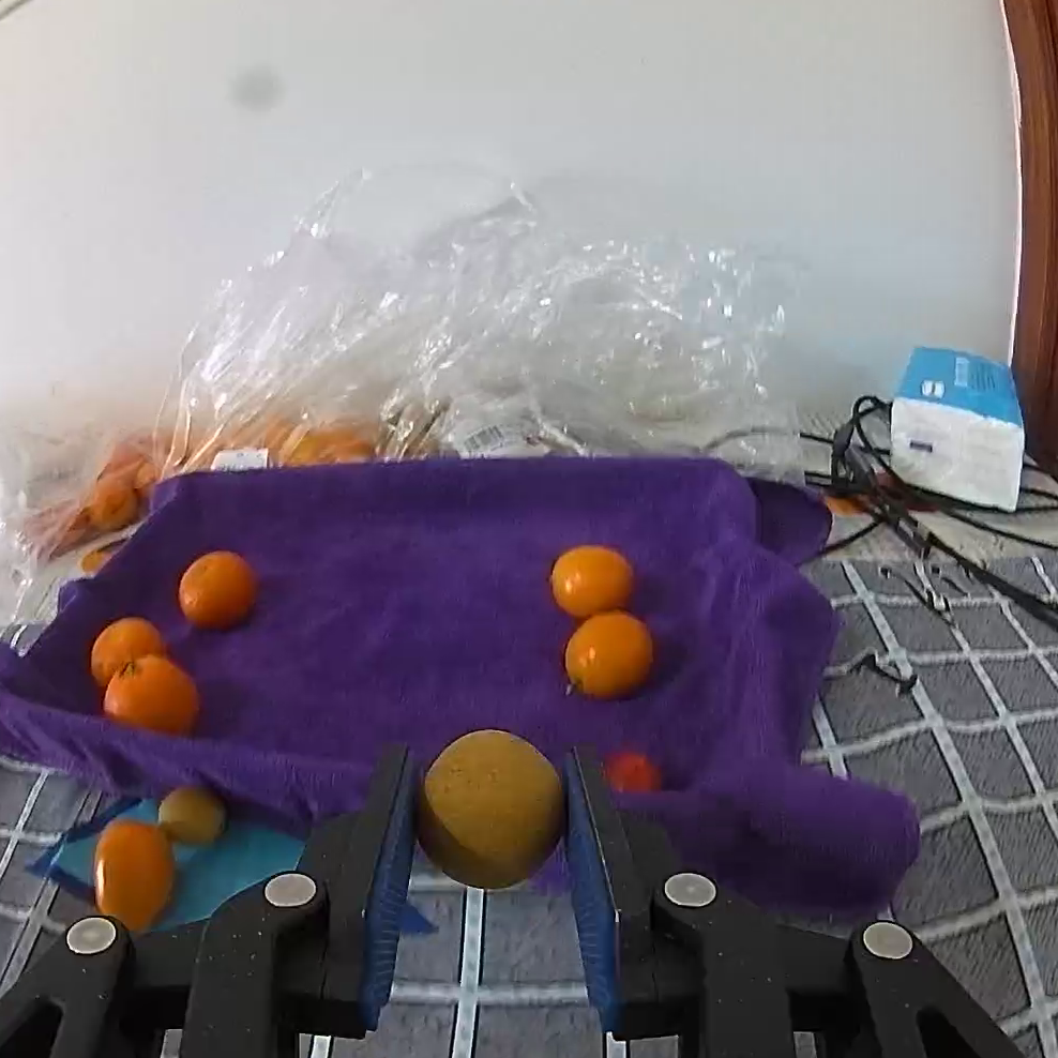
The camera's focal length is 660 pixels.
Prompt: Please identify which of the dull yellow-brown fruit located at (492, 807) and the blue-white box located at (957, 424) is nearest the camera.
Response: the dull yellow-brown fruit

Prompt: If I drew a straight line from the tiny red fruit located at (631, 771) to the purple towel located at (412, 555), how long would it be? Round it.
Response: approx. 19 cm

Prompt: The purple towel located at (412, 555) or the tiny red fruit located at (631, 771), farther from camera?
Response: the purple towel

